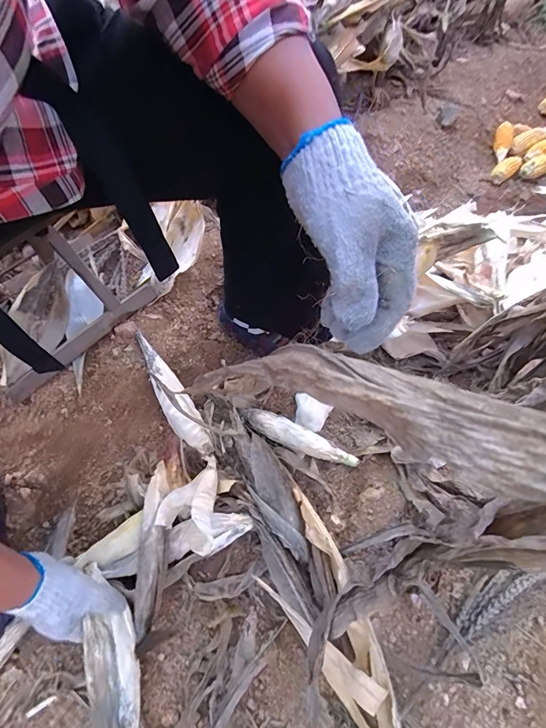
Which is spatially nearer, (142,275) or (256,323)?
(256,323)

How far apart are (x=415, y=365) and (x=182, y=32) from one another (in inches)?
24.33

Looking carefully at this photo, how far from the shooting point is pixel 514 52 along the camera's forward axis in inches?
49.89

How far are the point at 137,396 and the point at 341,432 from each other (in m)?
0.357

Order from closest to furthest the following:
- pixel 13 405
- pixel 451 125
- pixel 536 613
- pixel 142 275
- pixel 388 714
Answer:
pixel 388 714
pixel 536 613
pixel 13 405
pixel 142 275
pixel 451 125

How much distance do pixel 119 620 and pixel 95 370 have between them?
37.4 centimetres

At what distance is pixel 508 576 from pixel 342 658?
0.863 ft

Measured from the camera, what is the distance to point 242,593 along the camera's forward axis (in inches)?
19.77

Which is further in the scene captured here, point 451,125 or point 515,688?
point 451,125

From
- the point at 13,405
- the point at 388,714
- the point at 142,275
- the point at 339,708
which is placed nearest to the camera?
the point at 388,714

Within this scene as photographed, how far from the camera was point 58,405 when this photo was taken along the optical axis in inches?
24.16

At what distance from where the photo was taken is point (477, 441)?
0.100m

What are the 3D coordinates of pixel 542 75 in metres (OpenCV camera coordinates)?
(0.801, -0.861, 1.125)

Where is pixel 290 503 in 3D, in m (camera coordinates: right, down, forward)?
(0.025, 0.199, 0.538)

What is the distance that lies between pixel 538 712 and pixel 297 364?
1.938ft

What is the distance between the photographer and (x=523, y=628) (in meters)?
0.498

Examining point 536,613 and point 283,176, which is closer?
point 283,176

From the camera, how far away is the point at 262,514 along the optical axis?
1.755 ft

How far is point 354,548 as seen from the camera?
517mm

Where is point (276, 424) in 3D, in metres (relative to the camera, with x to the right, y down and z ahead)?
(0.006, 0.099, 0.614)

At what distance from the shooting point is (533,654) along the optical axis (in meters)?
0.482

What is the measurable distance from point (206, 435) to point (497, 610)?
0.459 m

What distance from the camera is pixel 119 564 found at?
49.8cm
